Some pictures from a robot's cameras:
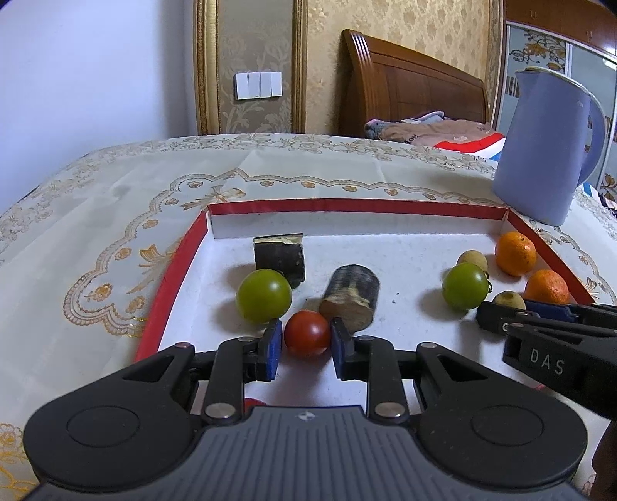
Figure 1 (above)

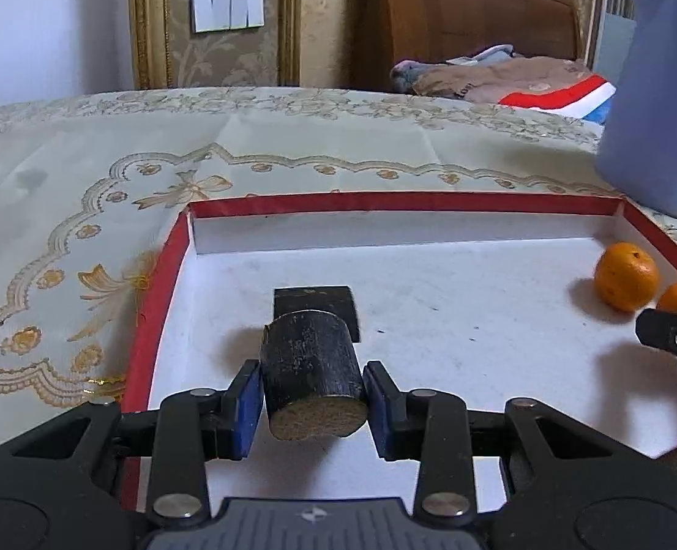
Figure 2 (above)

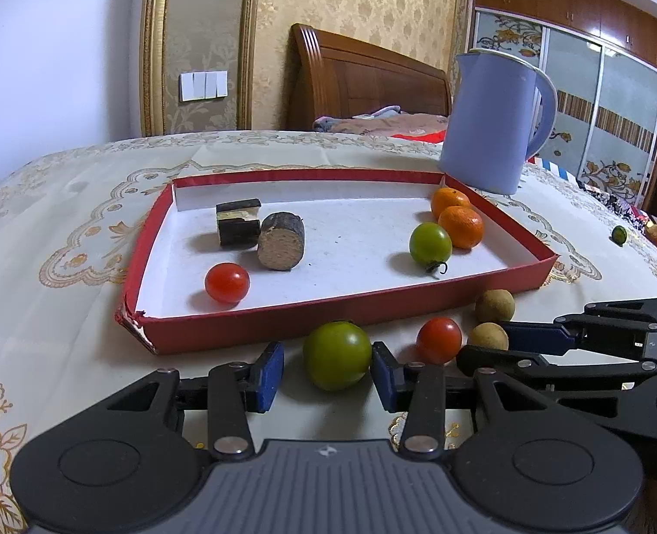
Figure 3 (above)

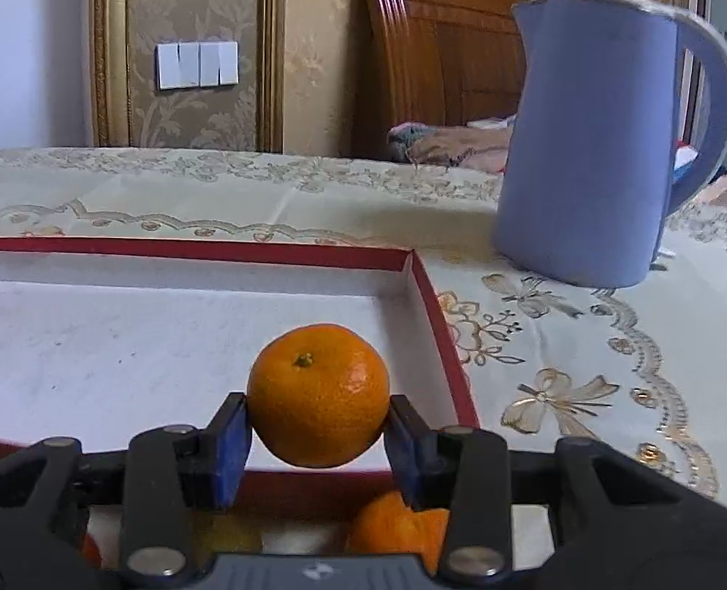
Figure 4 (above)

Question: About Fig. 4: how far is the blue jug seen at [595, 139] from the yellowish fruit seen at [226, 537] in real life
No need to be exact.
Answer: Straight line: 36 centimeters.

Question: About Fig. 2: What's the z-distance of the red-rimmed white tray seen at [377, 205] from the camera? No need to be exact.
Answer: The depth is 27 centimeters.

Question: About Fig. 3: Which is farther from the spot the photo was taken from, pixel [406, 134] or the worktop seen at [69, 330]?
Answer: Pixel [406, 134] lies farther out.

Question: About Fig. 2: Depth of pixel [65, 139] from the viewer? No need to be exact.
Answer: Its depth is about 41 centimeters.

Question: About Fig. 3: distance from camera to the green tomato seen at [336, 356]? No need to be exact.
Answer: The depth is 14 centimeters.

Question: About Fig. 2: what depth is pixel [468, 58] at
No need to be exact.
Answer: Roughly 133 centimeters from the viewpoint.

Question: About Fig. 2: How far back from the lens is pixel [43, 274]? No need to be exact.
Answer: 23 centimeters or so.

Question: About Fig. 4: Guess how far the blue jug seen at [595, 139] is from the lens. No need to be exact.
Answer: It's about 38 centimeters away.

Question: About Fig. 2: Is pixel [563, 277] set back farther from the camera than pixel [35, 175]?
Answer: no

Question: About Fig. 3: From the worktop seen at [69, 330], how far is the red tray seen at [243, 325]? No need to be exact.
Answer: ~12 centimeters

